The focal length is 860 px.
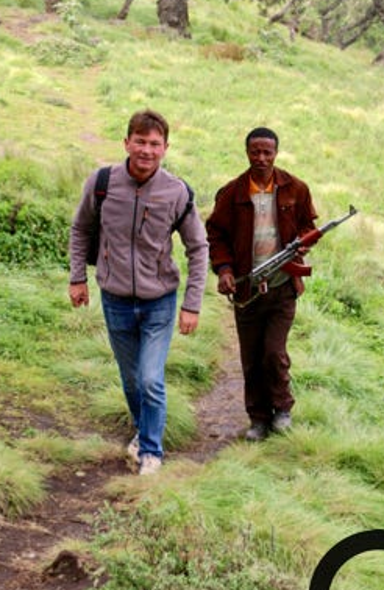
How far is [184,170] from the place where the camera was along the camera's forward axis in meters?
13.4

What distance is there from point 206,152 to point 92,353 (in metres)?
8.55

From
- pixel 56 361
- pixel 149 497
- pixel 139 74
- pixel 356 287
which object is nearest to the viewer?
pixel 149 497

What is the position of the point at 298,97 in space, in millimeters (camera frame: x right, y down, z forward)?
(2677, -4944, 21304)

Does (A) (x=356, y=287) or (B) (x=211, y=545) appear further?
(A) (x=356, y=287)

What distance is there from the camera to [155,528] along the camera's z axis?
364 cm

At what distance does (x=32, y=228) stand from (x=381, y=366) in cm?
379

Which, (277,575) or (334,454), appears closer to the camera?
(277,575)

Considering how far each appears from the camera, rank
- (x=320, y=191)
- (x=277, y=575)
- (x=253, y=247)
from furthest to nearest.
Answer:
(x=320, y=191), (x=253, y=247), (x=277, y=575)

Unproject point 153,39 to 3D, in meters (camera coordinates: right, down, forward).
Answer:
(-1.18, -7.88, 26.26)

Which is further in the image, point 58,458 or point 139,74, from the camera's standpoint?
point 139,74

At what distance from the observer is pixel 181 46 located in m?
25.8

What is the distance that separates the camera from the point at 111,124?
1557 cm

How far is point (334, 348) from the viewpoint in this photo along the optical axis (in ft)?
26.2

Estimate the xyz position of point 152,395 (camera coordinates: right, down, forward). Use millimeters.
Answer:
(-232, 586, 5067)

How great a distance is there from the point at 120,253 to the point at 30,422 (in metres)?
1.57

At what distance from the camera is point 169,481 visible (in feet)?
15.7

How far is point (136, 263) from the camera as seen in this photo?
4.75m

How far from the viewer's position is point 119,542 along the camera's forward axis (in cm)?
385

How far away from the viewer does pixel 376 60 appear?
35.4 meters

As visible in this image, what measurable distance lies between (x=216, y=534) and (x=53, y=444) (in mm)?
1732

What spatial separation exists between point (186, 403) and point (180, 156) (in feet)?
28.7

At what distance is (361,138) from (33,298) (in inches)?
491
